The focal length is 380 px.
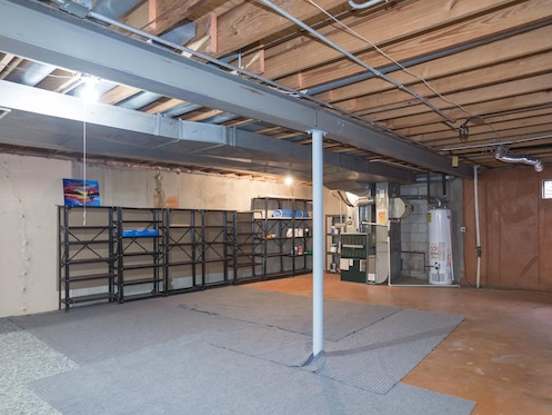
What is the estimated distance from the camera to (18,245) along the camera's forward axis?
16.8 ft

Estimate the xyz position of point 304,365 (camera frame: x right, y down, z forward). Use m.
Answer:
(0.25, 1.42, 3.32)

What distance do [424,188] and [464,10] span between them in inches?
275

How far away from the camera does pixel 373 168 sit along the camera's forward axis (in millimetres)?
6676

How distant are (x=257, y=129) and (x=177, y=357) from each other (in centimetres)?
269

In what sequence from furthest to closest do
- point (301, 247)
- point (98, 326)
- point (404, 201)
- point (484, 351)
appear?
point (301, 247) → point (404, 201) → point (98, 326) → point (484, 351)

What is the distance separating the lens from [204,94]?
2.57 m

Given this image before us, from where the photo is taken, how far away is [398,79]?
3132 millimetres

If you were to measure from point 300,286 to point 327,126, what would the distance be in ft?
15.3

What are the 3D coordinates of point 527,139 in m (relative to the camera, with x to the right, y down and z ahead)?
(3.26, -0.87, 5.18)

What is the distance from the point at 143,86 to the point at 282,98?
125cm

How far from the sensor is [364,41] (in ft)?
8.17

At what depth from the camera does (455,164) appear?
6.47 meters

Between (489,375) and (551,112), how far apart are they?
106 inches

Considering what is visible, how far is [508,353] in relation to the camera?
3.76 m

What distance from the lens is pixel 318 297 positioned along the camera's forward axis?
3481 mm

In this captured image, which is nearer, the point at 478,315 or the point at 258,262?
the point at 478,315

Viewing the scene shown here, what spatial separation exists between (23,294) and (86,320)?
1.17 m

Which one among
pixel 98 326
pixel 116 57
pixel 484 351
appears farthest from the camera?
pixel 98 326

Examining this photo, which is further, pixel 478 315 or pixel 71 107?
pixel 478 315

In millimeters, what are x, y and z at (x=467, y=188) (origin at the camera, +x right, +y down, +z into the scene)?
(3973, -378, 8177)

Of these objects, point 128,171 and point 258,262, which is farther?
point 258,262

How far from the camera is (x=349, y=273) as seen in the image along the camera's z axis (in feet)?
27.0
